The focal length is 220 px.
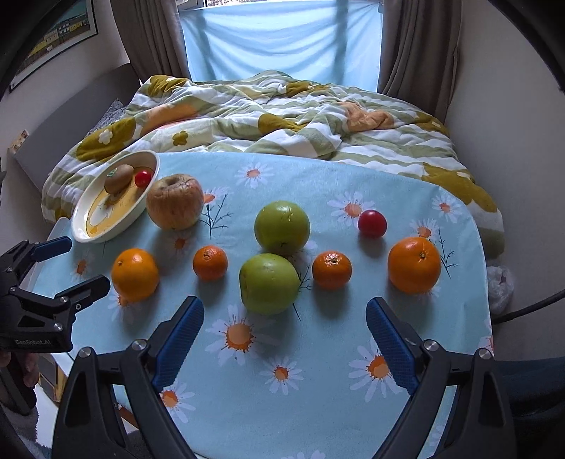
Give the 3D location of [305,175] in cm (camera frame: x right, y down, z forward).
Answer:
(3.2, -9.3, 29.3)

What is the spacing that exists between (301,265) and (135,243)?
0.22 metres

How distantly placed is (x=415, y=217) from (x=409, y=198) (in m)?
0.04

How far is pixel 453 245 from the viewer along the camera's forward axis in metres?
0.22

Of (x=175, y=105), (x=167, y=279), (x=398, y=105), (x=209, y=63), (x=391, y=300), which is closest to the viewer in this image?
(x=391, y=300)

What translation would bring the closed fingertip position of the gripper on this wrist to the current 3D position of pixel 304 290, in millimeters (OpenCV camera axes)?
(20, 11, 77)

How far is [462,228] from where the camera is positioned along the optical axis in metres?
0.22

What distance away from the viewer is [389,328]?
3.32 inches

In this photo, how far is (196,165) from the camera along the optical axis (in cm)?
32.4

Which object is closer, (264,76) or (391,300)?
(391,300)

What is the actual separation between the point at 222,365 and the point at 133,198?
0.940 feet

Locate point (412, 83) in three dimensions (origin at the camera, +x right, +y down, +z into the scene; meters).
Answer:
(0.751, -0.918, 0.834)

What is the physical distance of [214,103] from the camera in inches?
30.45

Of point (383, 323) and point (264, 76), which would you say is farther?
point (264, 76)

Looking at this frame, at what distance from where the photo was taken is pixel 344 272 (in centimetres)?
18.5

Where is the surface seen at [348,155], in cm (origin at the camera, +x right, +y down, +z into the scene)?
(19.8, -26.0, 60.2)

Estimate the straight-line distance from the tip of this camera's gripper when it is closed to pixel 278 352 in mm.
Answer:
78

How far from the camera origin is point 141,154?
314 mm

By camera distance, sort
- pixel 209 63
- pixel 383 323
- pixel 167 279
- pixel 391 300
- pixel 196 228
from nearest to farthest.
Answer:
1. pixel 383 323
2. pixel 391 300
3. pixel 167 279
4. pixel 196 228
5. pixel 209 63

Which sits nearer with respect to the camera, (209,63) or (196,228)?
(196,228)

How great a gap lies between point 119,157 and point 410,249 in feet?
3.17

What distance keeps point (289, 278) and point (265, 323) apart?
56 millimetres

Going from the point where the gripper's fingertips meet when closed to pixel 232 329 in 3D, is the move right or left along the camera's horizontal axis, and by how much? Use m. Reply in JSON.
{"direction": "left", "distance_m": 0.049}

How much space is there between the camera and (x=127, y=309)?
19.9cm

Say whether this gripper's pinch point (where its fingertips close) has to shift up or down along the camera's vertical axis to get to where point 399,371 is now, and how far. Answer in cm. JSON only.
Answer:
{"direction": "down", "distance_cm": 1.8}

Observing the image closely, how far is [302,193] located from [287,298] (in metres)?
0.15

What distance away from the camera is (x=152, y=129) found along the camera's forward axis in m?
0.72
